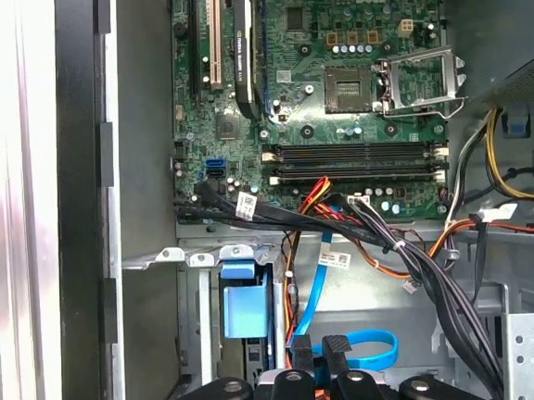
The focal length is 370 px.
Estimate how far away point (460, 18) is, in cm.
31.0
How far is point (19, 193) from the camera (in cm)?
34.9
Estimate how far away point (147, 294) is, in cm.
27.0
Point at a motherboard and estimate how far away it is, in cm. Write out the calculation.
Position in the image: (285, 100)
Endpoints: (174, 103), (414, 103)
Size in pixels = 414 − 174 = 240 px
Actual size ≈ 21.6 cm
Distance from the camera = focal length × actual size / size in pixels = 370 × 21.6 / 240 = 33.3 cm
